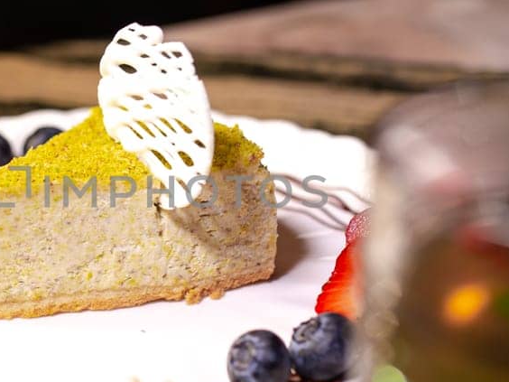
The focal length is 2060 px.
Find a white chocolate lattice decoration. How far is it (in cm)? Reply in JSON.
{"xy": [157, 107], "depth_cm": 65.2}
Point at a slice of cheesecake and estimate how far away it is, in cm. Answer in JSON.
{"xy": [108, 229], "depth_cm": 67.2}
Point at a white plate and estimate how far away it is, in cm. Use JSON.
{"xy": [26, 359], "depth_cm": 62.3}
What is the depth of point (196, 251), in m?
0.674
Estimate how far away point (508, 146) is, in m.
0.482
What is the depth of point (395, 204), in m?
0.457
